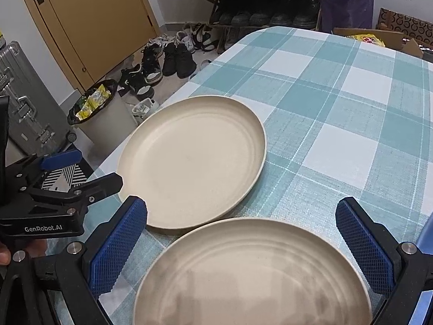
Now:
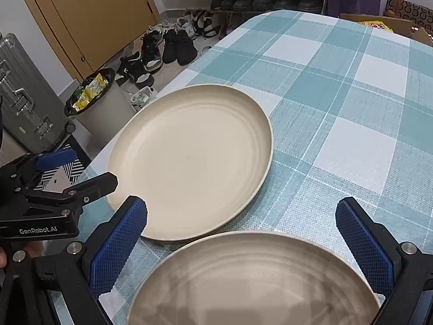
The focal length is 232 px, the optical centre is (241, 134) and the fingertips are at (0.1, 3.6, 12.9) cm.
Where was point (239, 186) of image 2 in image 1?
[236, 183]
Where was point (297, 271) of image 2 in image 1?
[291, 256]
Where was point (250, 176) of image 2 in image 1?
[246, 175]
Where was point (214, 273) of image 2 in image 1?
[214, 258]
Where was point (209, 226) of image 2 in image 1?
[208, 216]
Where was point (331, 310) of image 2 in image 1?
[324, 294]
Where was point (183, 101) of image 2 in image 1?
[186, 110]
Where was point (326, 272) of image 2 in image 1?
[318, 258]
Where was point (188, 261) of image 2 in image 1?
[190, 248]
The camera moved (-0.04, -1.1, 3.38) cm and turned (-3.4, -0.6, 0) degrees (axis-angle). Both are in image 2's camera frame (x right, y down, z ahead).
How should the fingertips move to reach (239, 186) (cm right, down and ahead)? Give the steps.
In image 1: (236, 183)
Lens distortion: small
Corrected for the turn = (236, 183) rotated by (3.4, 0.6, 0) degrees = (238, 169)
Parallax in y = 169 - 186 = -17 px
Pixels from centre = 169 - 134 = 35 px
Depth = (focal length * move down - pixels from centre * move ahead) / parallax = (232 * (-1.1) - 35 * 3.38) / (-17) = (-255.2 - 118.3) / (-17) = -373.5 / (-17) = 22.0 cm
Right of the camera = (x - centre x) * depth / focal length = (239 - 241) * 22.0 / 232 = -0.2 cm
Down from the camera = (y - centre y) * depth / focal length = (186 - 134) * 22.0 / 232 = 4.9 cm
Offset = (right, down, depth) - fingertips = (-0.2, 4.9, 22.0) - (0.1, 3.6, 12.9) = (-0.3, 1.3, 9.1) cm
Between the fingers? no
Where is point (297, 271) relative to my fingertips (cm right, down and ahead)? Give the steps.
In image 1: (291, 256)
Lens distortion: too large to triangulate
Depth by eye: about 15.2 cm
Right of the camera: about 4.3 cm
Down from the camera: about 10.5 cm
Offset = (right, down, depth) - fingertips = (4.3, 10.5, 15.2) - (0.1, 3.6, 12.9) = (4.2, 6.9, 2.3) cm
Between the fingers? no
